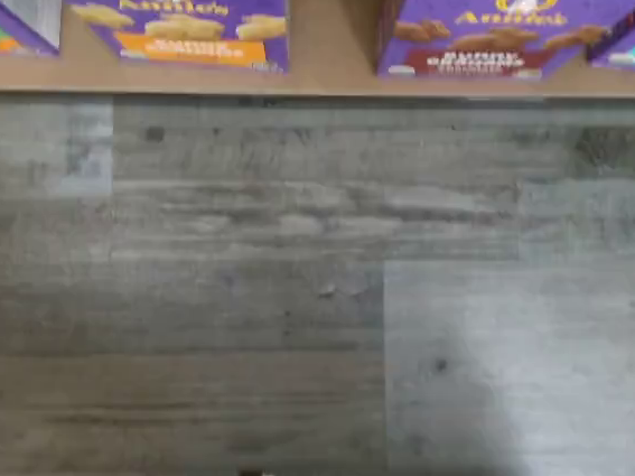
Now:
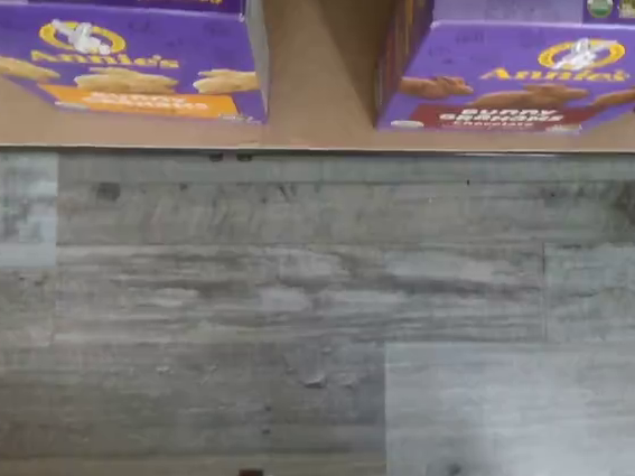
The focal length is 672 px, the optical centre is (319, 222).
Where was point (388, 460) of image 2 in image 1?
[386, 356]
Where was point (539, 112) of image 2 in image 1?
[505, 56]
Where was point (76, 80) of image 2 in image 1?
[146, 26]
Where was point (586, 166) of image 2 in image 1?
[551, 114]
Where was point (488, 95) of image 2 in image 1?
[463, 39]
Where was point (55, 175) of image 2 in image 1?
[110, 120]
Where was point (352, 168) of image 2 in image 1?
[356, 116]
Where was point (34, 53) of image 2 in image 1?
[122, 1]
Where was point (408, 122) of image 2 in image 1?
[402, 68]
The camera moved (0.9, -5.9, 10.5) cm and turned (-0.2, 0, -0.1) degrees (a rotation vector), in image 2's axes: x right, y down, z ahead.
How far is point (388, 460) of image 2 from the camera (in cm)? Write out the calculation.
Same point in image 1: (386, 356)
Lens distortion: small
Corrected for the turn = (386, 356) rotated by (0.2, 0, 0.1) degrees = (386, 354)
Shift in y = 354 - 460 = -106 px
Pixels from centre = 354 - 222 = 132 px
Depth = (focal length * move down - pixels from centre * move ahead) / shift = (672 * (-5.9) - 132 * 10.5) / (-106) = (-3964.8 - 1386) / (-106) = -5350.8 / (-106) = 50.5 cm
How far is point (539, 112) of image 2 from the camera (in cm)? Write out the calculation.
Same point in image 1: (505, 56)
Lens distortion: small
Corrected for the turn = (505, 56) rotated by (0.2, 0, 0.1) degrees = (505, 54)
Shift in y = 54 - 112 = -58 px
Pixels from centre = 54 - 222 = -168 px
Depth = (focal length * move down - pixels from centre * move ahead) / shift = (672 * (-5.9) - (-168) * 10.5) / (-58) = (-3964.8 - (-1764)) / (-58) = -2200.8 / (-58) = 37.9 cm
